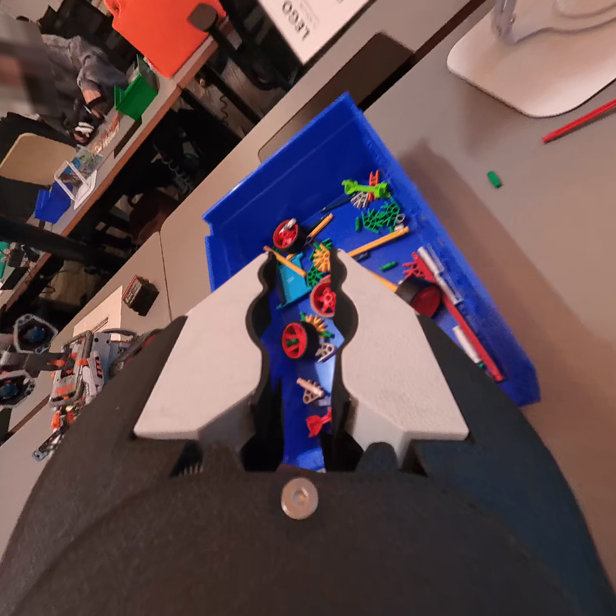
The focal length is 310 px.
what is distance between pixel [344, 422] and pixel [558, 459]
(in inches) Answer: about 9.1 inches
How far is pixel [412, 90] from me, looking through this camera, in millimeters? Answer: about 362 millimeters
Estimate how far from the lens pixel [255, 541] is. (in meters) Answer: about 0.047 meters
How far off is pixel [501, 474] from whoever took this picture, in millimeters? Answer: about 59 millimeters
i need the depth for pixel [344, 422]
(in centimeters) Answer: about 7.6 centimeters
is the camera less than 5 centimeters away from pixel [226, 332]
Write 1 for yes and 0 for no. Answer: 0
